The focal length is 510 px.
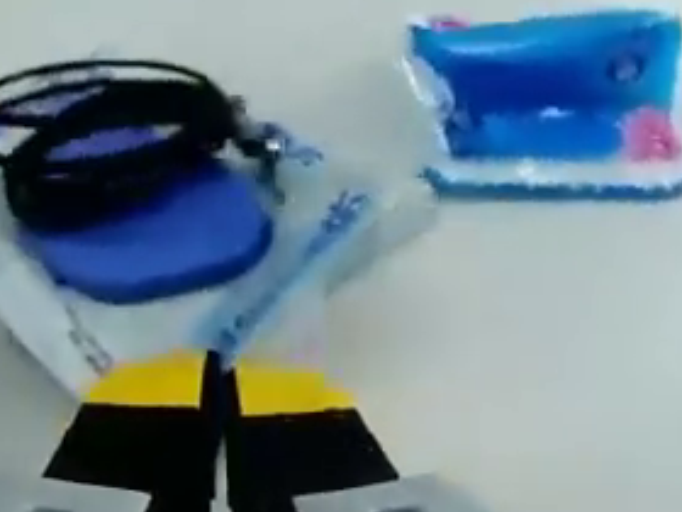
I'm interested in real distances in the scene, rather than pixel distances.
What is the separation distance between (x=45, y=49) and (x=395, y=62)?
23.3 cm

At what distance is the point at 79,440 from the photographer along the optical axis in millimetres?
76

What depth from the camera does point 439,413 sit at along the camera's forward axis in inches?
6.25

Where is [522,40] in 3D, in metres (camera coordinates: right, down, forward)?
(0.080, -0.083, 0.194)

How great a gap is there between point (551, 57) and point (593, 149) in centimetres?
4.3

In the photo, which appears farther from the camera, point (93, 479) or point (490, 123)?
point (490, 123)

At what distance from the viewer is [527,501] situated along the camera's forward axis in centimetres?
14.1

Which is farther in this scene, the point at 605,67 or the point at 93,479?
the point at 605,67

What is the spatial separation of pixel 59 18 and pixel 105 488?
360 millimetres

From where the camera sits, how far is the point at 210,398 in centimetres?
9.9

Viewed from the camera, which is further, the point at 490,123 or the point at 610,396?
the point at 490,123

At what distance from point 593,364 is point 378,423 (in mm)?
75

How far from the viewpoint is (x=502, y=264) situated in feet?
0.61

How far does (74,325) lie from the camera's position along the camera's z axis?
6.37 inches

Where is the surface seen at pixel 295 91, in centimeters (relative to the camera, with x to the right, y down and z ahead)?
(-2.1, -7.9, 24.1)

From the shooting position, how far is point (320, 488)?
0.249 ft

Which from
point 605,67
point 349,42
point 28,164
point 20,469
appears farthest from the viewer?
point 349,42

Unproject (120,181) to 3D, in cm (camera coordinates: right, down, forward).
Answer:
(-8.0, -2.6, 17.5)

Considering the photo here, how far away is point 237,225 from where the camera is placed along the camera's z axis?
17.3 centimetres

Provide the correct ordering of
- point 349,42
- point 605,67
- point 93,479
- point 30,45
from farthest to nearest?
point 30,45 → point 349,42 → point 605,67 → point 93,479

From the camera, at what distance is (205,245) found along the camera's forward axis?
0.17m

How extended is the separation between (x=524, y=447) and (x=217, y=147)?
0.15m

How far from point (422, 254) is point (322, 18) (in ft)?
0.54
